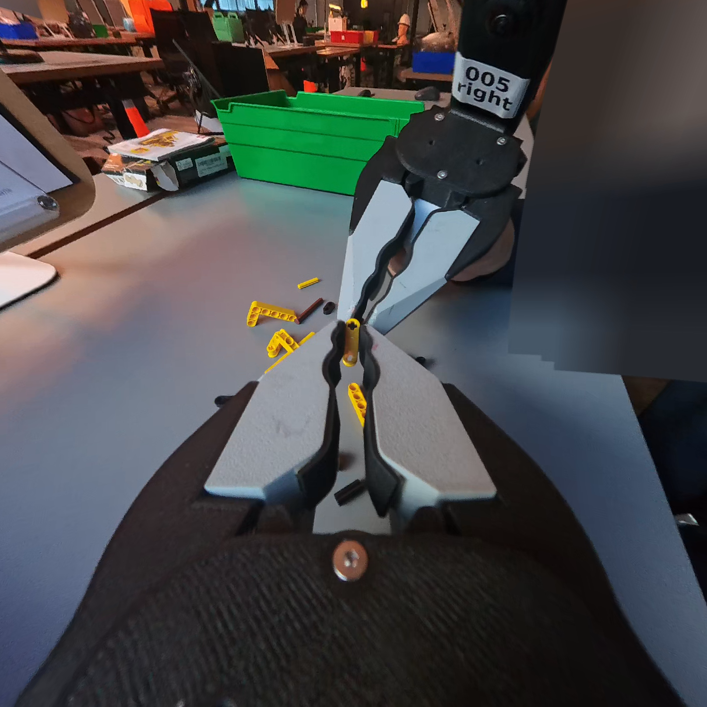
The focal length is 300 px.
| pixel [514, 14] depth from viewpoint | 12 centimeters |
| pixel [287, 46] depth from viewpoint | 271 centimeters |
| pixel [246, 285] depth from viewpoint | 30 centimeters |
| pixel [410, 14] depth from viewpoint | 466 centimeters |
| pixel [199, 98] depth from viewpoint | 255 centimeters |
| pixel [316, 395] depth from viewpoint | 9 centimeters |
